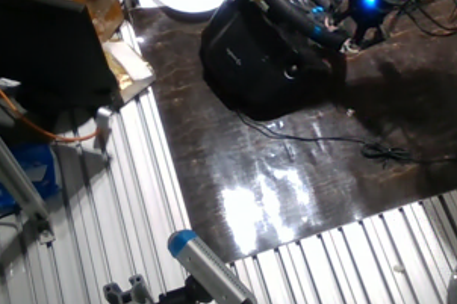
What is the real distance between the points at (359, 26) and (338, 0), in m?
0.066
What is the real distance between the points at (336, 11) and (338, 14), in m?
0.012
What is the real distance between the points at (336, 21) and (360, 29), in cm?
5.9
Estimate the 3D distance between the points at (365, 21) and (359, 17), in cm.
1.8
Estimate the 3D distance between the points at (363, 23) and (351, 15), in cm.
3.4
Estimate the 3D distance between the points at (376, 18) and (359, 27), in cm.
4.0
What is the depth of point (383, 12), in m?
1.264
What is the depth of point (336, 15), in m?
1.333
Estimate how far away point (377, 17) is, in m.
1.285
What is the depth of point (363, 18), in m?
1.290
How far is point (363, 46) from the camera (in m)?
1.321
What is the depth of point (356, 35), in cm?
132.3
